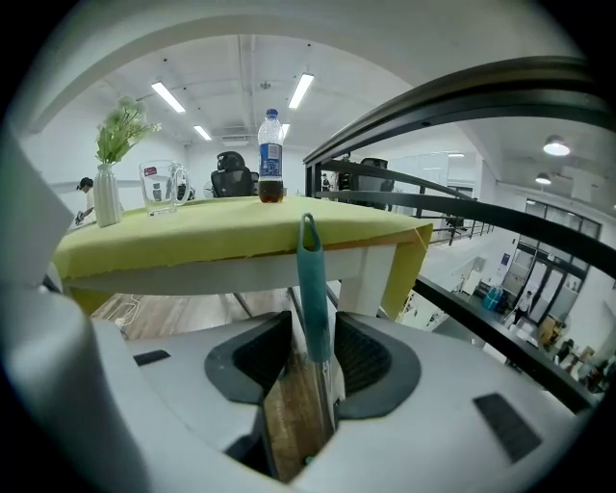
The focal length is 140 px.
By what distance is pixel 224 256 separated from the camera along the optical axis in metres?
0.088

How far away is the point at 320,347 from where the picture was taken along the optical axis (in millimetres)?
104

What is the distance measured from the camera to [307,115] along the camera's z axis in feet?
11.592

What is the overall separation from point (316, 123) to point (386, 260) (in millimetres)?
5455

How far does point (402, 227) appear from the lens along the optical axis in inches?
4.85

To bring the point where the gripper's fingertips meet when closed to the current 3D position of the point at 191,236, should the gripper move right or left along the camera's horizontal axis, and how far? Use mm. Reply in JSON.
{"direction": "left", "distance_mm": 75}

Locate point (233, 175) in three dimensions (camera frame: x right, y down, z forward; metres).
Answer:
(-0.682, -0.578, 1.121)

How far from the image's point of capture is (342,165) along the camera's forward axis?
0.931 meters

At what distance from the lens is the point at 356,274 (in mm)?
153

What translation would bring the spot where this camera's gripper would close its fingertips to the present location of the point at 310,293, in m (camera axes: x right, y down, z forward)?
(0.006, -0.015, -0.003)

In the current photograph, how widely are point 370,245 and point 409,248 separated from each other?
0.068 metres

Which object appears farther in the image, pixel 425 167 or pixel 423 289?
pixel 425 167

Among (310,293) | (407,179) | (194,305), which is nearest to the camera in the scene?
(310,293)

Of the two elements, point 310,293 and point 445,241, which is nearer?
point 310,293

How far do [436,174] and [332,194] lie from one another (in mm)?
4619

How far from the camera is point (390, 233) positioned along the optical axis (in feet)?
0.397

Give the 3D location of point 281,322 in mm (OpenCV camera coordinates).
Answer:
(-20, 55, 91)

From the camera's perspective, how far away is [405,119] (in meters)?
0.223

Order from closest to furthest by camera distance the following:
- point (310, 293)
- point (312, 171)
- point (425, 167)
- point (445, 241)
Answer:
1. point (310, 293)
2. point (312, 171)
3. point (445, 241)
4. point (425, 167)

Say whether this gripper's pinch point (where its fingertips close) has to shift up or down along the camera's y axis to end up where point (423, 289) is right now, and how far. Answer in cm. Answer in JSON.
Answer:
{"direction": "down", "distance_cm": 4.6}

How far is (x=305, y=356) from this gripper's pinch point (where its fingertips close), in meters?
0.750

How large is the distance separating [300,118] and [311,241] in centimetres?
530.4

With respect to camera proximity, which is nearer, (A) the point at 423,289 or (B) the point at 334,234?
(B) the point at 334,234

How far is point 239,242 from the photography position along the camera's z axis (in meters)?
0.091

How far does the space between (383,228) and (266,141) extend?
1.057ft

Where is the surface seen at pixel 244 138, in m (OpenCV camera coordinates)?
(-2.515, -3.927, 4.547)

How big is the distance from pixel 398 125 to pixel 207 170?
6.333 m
